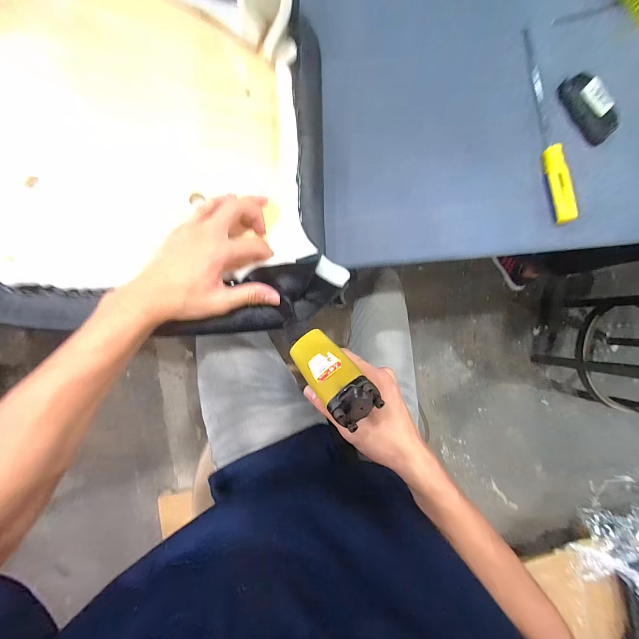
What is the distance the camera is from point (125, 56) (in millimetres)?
329

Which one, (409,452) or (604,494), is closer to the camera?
(409,452)

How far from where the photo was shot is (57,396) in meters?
0.242

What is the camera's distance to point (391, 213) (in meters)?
0.430

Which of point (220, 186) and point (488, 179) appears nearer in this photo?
point (220, 186)

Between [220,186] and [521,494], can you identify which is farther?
[521,494]

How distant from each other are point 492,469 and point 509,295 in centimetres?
77.0

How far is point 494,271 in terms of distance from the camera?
126.6cm

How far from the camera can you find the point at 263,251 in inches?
12.26

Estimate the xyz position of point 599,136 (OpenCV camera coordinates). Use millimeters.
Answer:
(443, -290, 457)

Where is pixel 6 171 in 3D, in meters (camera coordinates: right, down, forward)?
(-0.333, -0.158, 0.307)

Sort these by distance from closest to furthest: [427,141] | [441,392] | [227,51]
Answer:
[227,51] < [427,141] < [441,392]

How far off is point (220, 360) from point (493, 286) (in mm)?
1245

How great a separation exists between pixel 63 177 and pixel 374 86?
1.365 ft

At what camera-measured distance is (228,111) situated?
35.4 cm

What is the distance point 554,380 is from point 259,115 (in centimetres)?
155.6

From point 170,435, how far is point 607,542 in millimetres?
1762

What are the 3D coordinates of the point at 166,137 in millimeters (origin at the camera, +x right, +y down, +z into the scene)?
(-187, -221, 352)

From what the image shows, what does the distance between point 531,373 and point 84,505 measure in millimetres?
1848

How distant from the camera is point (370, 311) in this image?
59.5 cm

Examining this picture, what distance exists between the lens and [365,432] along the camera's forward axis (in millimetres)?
274

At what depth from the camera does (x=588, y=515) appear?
3.899 ft

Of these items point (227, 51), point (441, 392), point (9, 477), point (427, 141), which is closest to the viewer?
point (9, 477)
